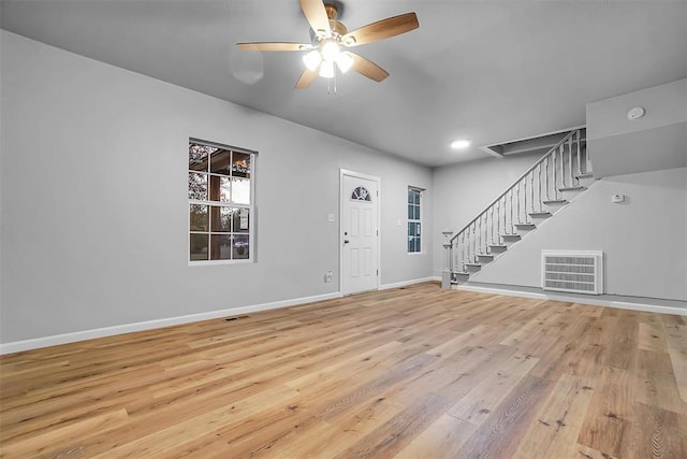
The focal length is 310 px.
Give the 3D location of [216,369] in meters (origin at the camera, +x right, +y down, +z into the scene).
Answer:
(-0.96, 1.06, 2.34)

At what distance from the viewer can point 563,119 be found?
454 centimetres

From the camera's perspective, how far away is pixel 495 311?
429cm

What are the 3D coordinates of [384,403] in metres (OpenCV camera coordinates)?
(0.24, 1.03, 1.83)

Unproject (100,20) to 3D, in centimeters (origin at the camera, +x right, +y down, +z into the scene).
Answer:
(-198, -170, 253)

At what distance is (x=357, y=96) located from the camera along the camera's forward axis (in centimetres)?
379

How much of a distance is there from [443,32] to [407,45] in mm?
319

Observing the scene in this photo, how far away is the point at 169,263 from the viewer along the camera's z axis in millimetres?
3477

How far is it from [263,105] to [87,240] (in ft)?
8.20

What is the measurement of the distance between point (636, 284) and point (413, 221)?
13.0ft

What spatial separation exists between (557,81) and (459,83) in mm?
1079

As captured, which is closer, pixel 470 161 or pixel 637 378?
pixel 637 378

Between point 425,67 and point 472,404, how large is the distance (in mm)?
2977

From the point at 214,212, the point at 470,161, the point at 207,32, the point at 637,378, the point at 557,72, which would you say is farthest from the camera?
the point at 470,161

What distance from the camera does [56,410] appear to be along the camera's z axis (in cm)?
179

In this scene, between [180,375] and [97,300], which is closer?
[180,375]

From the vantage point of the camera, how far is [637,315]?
4.06m

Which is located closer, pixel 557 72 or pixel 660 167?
pixel 557 72

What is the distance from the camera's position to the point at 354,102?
13.0 feet

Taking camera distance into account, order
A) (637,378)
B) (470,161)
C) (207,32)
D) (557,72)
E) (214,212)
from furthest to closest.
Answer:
(470,161) > (214,212) > (557,72) > (207,32) > (637,378)

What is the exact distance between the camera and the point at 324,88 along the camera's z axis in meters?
3.60

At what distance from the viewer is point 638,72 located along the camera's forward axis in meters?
3.30

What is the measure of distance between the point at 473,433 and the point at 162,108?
160 inches
